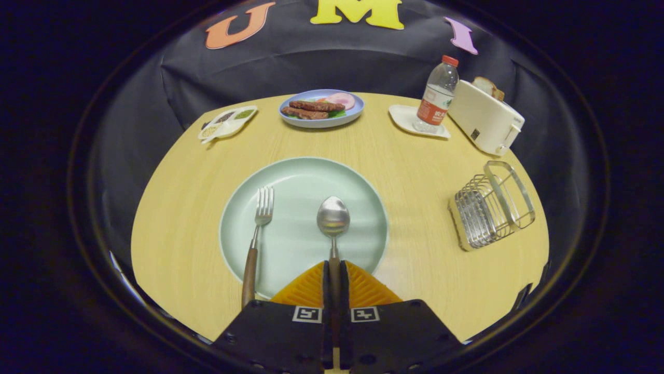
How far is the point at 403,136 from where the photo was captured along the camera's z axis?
314 mm

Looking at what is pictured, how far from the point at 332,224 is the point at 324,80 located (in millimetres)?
595

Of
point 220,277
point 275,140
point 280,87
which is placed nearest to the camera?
point 220,277

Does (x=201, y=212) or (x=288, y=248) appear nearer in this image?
(x=288, y=248)

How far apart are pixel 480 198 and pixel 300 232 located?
240 mm

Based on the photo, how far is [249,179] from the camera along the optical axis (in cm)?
20.9

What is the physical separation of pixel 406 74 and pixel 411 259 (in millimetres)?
689

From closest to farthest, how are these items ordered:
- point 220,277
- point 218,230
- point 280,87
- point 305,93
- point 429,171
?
point 220,277, point 218,230, point 429,171, point 305,93, point 280,87

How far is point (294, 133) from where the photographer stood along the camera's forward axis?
0.319 meters

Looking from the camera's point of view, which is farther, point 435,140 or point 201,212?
point 435,140

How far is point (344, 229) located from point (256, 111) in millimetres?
423

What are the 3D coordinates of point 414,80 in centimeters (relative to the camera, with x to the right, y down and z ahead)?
(30.6, -49.7, 46.3)

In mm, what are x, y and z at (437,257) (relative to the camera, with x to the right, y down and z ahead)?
(132, 102, 174)

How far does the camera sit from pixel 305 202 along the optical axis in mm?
218

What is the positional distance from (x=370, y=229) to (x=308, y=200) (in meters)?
0.090

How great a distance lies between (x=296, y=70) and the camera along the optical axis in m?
0.440

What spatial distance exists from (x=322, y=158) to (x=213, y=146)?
0.300 metres

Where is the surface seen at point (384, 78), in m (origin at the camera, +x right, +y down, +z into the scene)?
(0.178, -0.486, 0.472)

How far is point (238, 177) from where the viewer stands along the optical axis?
9.90 inches

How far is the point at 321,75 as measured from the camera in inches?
18.34

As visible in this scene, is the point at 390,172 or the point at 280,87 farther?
the point at 280,87

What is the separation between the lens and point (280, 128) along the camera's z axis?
333 millimetres

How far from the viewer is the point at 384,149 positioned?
28.7 centimetres
